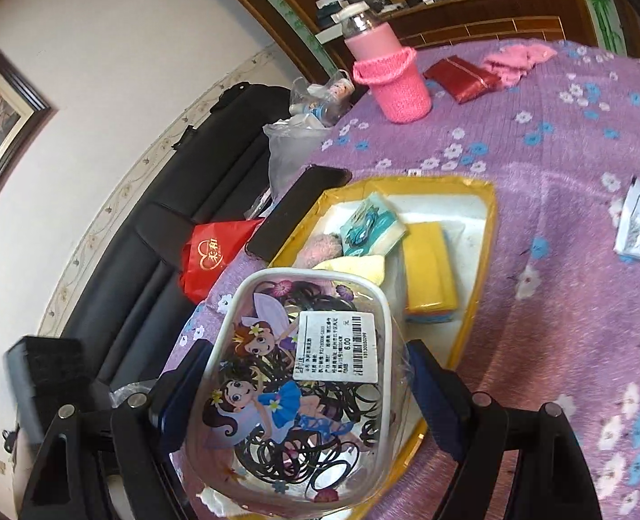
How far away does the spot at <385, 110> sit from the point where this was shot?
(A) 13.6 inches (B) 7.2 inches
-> A
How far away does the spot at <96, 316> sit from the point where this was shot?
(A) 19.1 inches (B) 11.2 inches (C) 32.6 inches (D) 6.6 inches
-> C
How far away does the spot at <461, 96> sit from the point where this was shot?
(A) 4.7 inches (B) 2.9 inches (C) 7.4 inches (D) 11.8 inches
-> D
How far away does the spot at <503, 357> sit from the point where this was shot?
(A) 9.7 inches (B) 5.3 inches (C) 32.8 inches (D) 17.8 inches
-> B
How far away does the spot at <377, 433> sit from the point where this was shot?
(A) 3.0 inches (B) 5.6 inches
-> A
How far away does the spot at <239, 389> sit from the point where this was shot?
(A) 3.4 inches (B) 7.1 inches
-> A
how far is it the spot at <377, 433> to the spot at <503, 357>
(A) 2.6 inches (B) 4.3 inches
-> B
